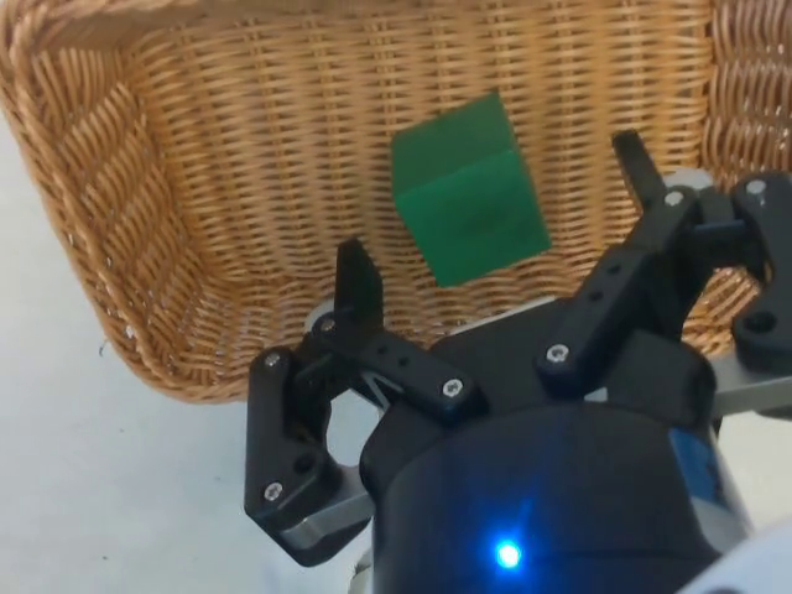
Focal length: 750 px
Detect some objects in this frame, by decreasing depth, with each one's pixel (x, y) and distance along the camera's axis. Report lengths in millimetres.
1. brown wicker basket: [201, 167]; 337 mm
2. green cube: [463, 188]; 287 mm

